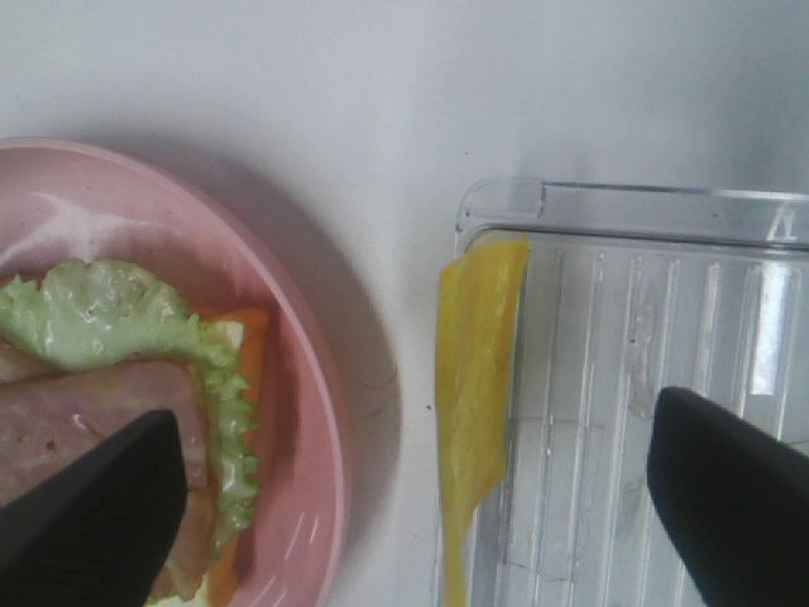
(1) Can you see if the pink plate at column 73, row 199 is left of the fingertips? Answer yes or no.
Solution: Yes.
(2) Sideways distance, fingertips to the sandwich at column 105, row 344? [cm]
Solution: 9.4 cm to the left.
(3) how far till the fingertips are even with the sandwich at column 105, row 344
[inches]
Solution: 3.3 in.
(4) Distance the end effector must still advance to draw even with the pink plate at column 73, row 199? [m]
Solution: 0.118 m.
